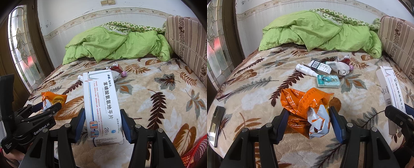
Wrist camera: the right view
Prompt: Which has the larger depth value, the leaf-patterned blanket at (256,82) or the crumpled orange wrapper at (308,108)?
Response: the leaf-patterned blanket

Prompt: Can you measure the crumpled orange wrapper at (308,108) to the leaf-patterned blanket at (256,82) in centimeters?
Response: Around 31.7 centimeters, point to point.

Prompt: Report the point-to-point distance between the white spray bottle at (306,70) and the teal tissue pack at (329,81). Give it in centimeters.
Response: Straight line: 10.1 centimeters.

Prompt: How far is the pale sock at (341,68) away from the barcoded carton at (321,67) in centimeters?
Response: Best guess: 7.7 centimeters.

